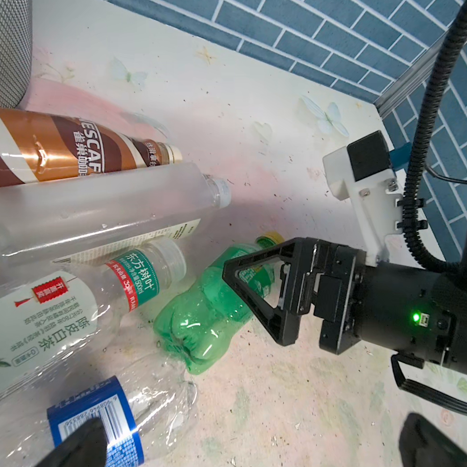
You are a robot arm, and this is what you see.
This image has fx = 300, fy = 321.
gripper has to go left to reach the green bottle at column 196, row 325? yes
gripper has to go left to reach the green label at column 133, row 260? yes
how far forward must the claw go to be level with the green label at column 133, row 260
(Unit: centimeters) about 14.7 cm
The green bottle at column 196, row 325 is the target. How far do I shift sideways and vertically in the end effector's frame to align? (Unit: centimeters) 4.2 cm to the left and 6.9 cm down
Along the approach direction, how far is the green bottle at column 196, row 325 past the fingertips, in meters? about 0.132 m
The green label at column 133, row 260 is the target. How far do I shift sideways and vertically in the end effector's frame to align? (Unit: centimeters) 8.9 cm to the left and 2.1 cm down
